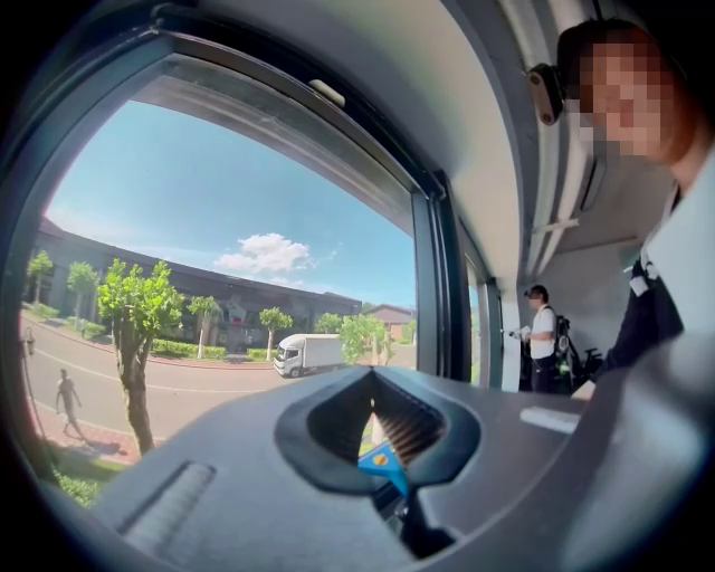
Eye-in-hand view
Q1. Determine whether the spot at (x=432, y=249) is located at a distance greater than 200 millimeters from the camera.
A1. yes

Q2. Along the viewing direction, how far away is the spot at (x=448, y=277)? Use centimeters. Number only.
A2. 40.0

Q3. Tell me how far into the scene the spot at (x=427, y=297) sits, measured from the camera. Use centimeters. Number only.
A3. 41.4

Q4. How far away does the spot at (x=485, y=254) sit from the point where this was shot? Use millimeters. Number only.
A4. 1134

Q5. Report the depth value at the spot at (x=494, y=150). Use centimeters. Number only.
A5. 37.7

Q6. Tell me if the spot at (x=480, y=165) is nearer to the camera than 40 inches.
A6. yes

